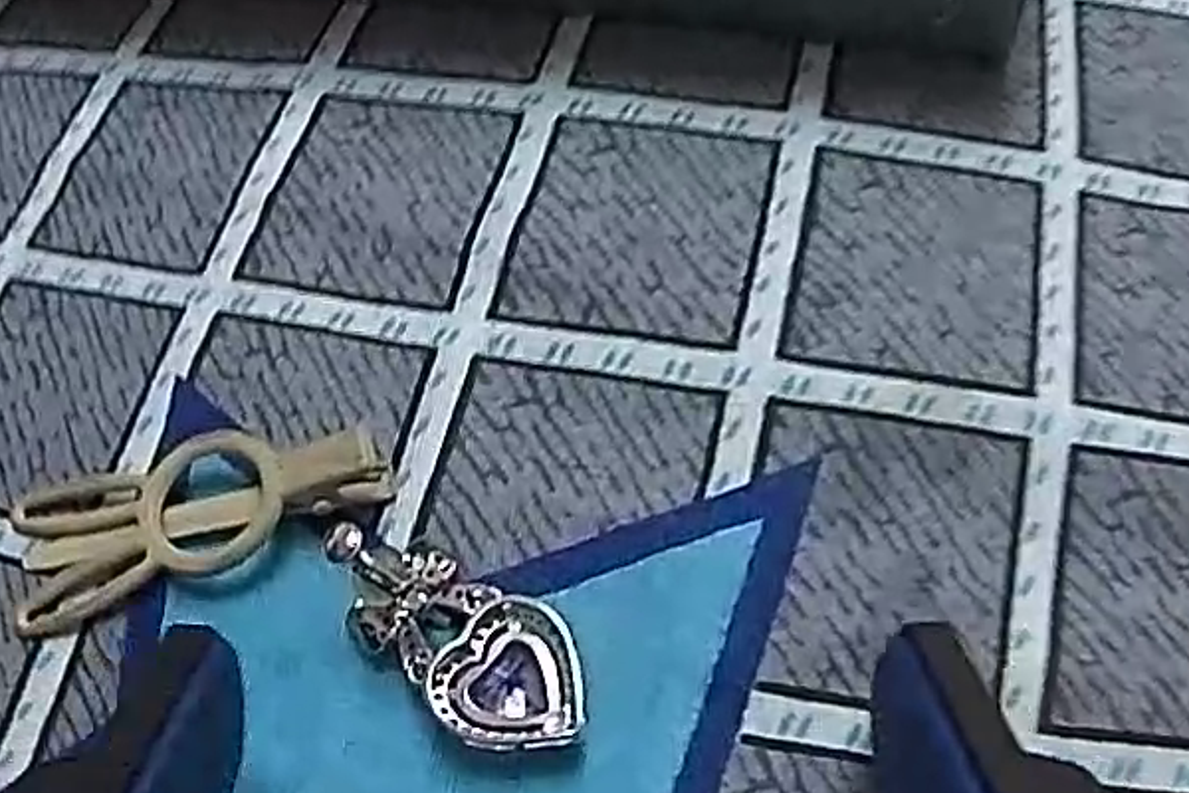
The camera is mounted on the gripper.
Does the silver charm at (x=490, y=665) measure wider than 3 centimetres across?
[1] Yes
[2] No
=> 2
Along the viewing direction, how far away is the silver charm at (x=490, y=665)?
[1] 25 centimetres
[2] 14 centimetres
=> 2
